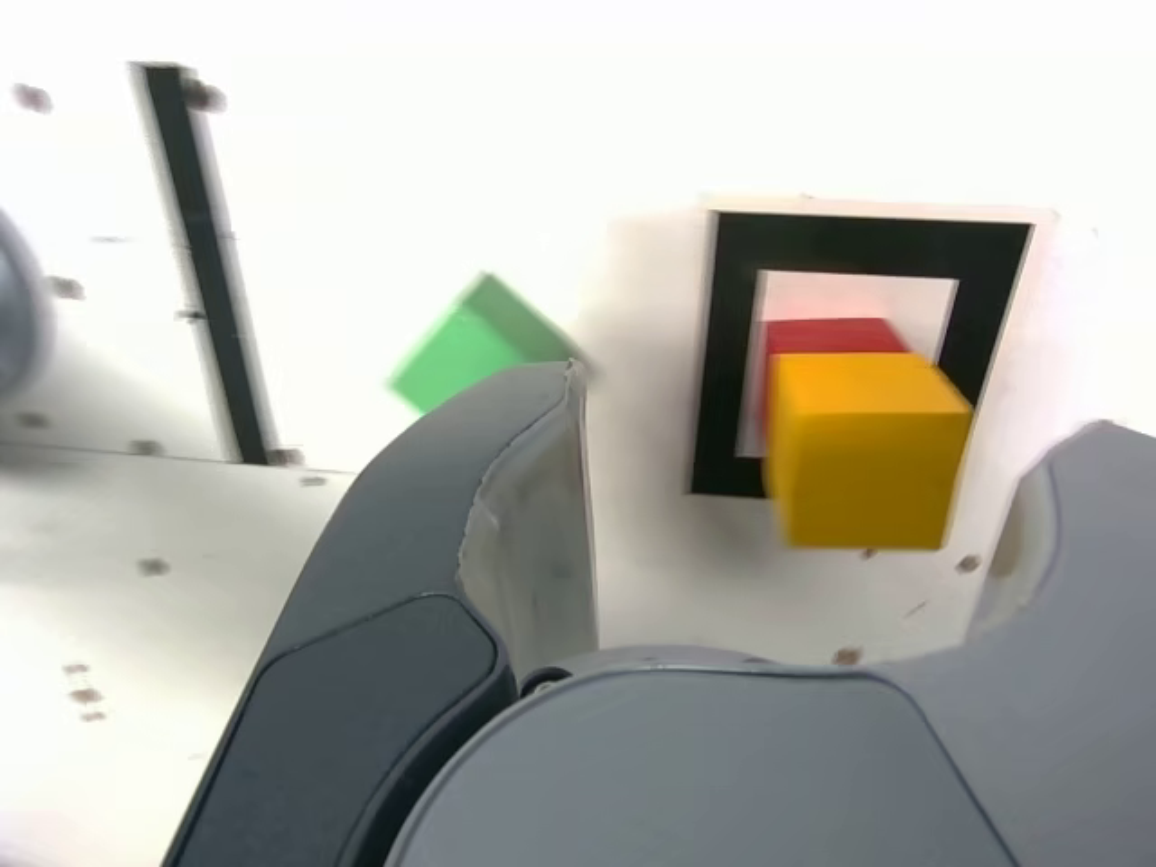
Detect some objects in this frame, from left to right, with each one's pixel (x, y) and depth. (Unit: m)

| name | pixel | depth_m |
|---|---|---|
| green cube | [488, 331] | 0.212 |
| red cube | [857, 335] | 0.225 |
| yellow cube | [866, 450] | 0.178 |

